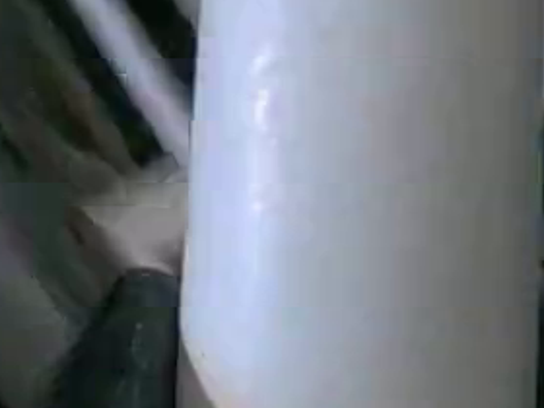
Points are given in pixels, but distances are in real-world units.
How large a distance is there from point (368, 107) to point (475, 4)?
0.054ft

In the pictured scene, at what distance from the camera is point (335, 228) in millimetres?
78

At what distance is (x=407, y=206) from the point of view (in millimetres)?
78

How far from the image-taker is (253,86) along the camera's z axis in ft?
0.27

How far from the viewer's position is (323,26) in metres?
0.08

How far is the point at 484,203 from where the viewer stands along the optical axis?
8.1cm

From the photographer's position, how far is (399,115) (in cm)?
7.9

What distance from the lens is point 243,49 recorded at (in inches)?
3.34

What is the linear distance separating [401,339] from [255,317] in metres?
0.01

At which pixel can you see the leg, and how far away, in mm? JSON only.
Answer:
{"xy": [370, 170], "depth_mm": 78}

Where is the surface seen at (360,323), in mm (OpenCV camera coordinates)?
(9, 12, 76)

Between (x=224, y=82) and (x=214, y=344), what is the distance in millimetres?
29

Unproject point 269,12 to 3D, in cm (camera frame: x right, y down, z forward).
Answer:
(0.0, -2.0, 8.4)

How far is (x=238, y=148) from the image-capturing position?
0.08 meters
